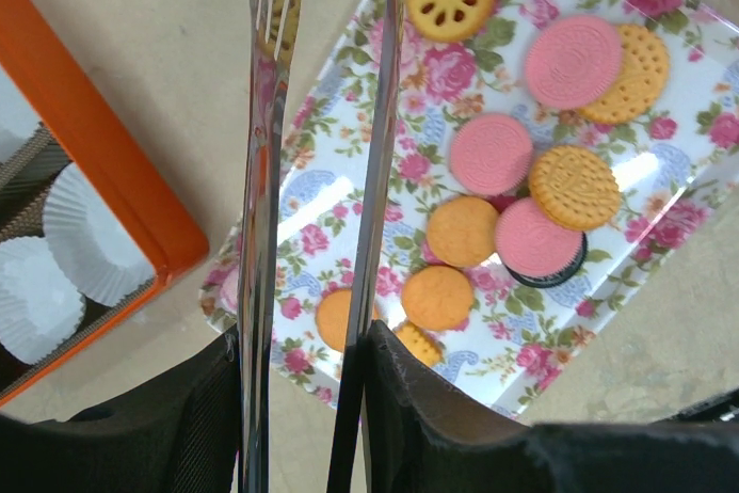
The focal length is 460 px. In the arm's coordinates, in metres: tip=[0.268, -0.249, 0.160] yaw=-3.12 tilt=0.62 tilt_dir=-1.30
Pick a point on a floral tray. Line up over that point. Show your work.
Floral tray: pixel (681, 154)
Where the gripper would land: (364, 240)
Gap right in the picture ≈ 0.170 m
Gap up in the picture ≈ 0.055 m
Picture right, in the arm's axes = (cos(yaw), sin(yaw)) = (cos(-3.12), sin(-3.12)) = (-1.000, -0.022)
Picture up, in the arm's axes = (-sin(yaw), cos(yaw)) = (0.022, -1.000)
Move = gap right × picture right + gap up × picture up = 0.170 × (-1.000, -0.022) + 0.055 × (0.022, -1.000) = (-0.169, -0.059) m
Target = tip + move = (0.268, -0.249) + (-0.169, -0.059) = (0.099, -0.308) m
Length of the move = √((-0.169)² + (-0.059)²) = 0.179 m
Lined up to begin with (within 0.02 m)? 0.179 ≥ 0.02, so no
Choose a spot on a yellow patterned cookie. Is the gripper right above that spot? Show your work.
Yellow patterned cookie: pixel (638, 88)
Where the gripper would land: (364, 240)
Gap right in the picture ≈ 0.138 m
Gap up in the picture ≈ 0.088 m
Picture right, in the arm's axes = (cos(yaw), sin(yaw)) = (cos(-3.12), sin(-3.12)) = (-1.000, -0.022)
Picture up, in the arm's axes = (-sin(yaw), cos(yaw)) = (0.022, -1.000)
Move = gap right × picture right + gap up × picture up = 0.138 × (-1.000, -0.022) + 0.088 × (0.022, -1.000) = (-0.136, -0.091) m
Target = tip + move = (0.268, -0.249) + (-0.136, -0.091) = (0.132, -0.340) m
Length of the move = √((-0.136)² + (-0.091)²) = 0.164 m
Lined up (within 0.02 m)? 0.164 ≥ 0.02, so no
